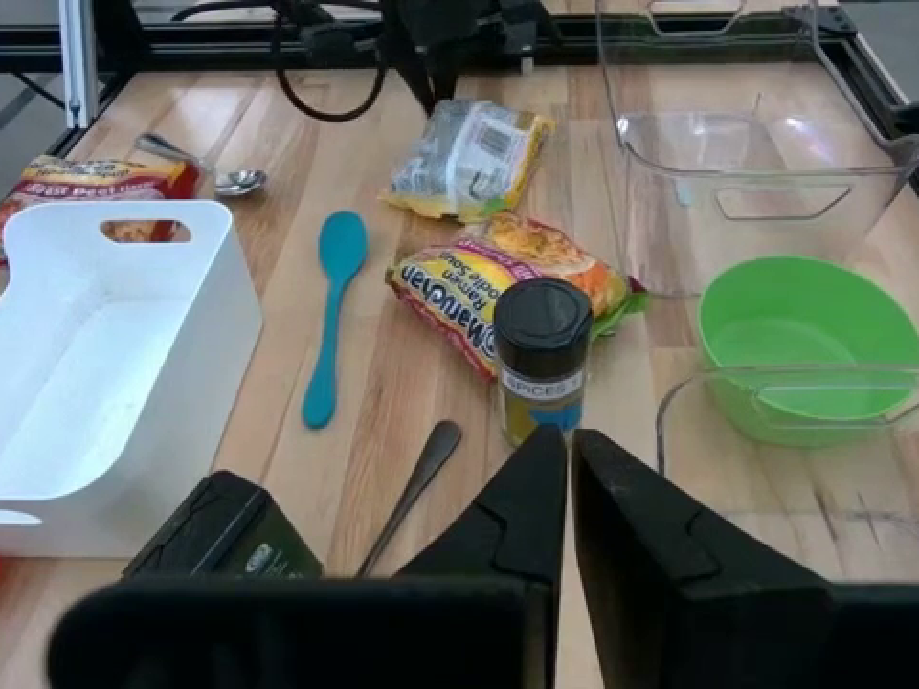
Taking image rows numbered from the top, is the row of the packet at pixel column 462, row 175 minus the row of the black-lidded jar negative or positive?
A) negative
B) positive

A)

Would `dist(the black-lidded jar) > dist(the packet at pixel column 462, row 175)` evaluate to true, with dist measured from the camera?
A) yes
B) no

B)

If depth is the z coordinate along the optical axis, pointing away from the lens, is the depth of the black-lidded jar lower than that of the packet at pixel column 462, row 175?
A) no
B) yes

B)

